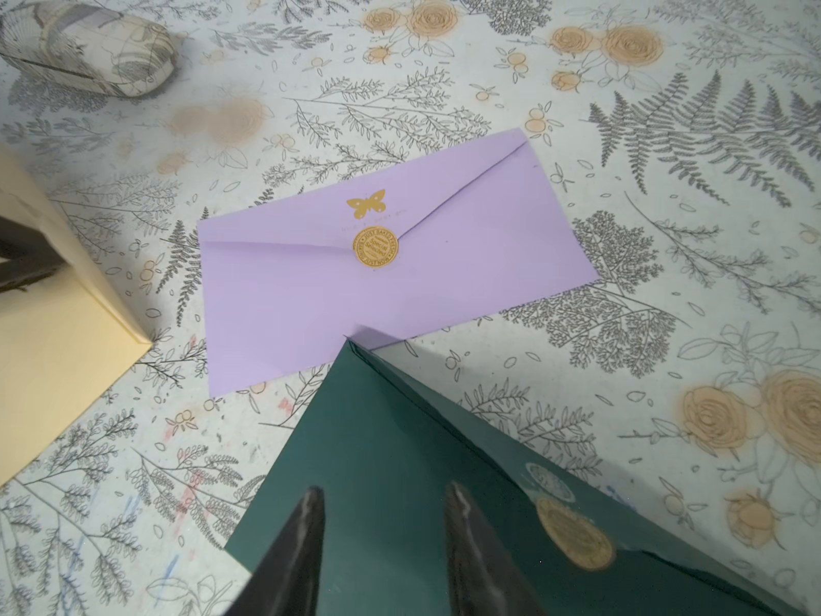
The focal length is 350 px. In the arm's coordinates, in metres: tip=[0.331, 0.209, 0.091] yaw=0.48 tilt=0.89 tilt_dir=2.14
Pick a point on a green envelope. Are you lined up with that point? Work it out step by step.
Green envelope: at (403, 426)
Going straight down, the gripper lands at: (401, 492)
Gap right in the picture ~ 0.001 m
Gap up in the picture ~ 0.028 m
Picture right, in the arm's axes = (cos(yaw), sin(yaw)) = (cos(0.48), sin(0.48)) = (0.887, 0.462)
Picture up, in the arm's axes = (-sin(yaw), cos(yaw)) = (-0.462, 0.887)
Move = gap right * picture right + gap up * picture up = 0.001 * (0.887, 0.462) + 0.028 * (-0.462, 0.887) = (-0.012, 0.025) m
Target = tip + move = (0.331, 0.209) + (-0.012, 0.025) = (0.319, 0.234) m
Distance to move = sqrt((-0.012)**2 + 0.025**2) = 0.028 m
Lined up (within 0.02 m)? 0.028 >= 0.02, so no
